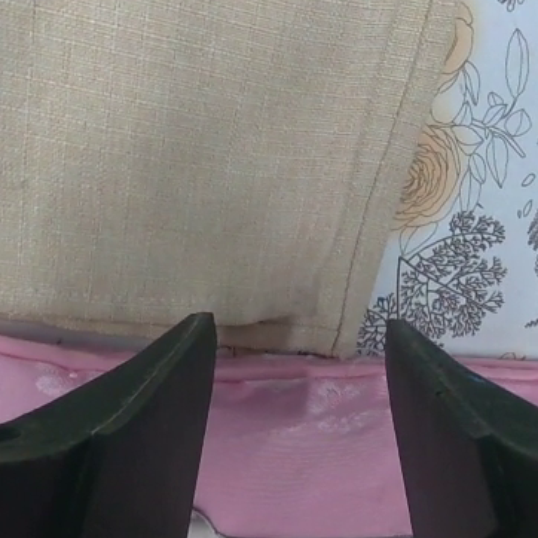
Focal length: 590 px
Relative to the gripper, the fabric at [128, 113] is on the left.
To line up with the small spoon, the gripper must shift left.
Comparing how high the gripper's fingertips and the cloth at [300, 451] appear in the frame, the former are higher.
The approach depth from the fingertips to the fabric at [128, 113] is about 51 millimetres.
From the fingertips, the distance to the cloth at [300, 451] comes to 71 millimetres.
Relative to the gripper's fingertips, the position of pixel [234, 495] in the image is lower.
